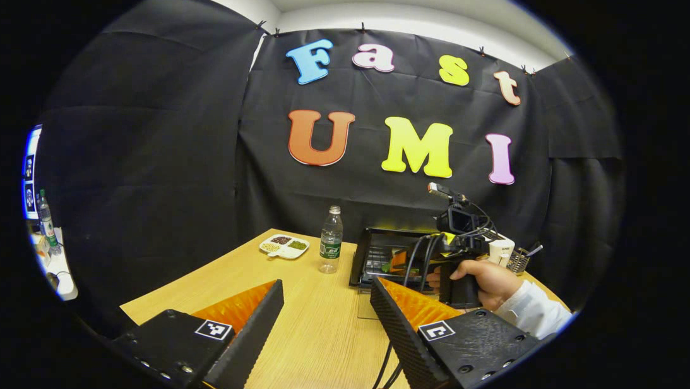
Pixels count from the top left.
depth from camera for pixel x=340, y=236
The depth is 544 mm.
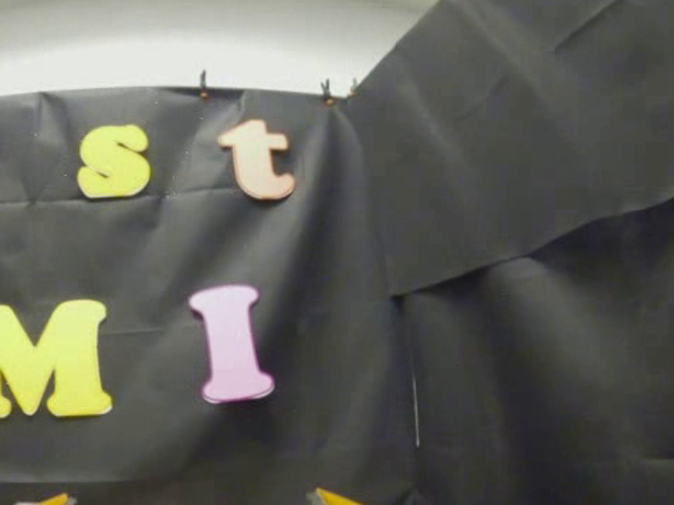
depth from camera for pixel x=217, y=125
The depth is 1308 mm.
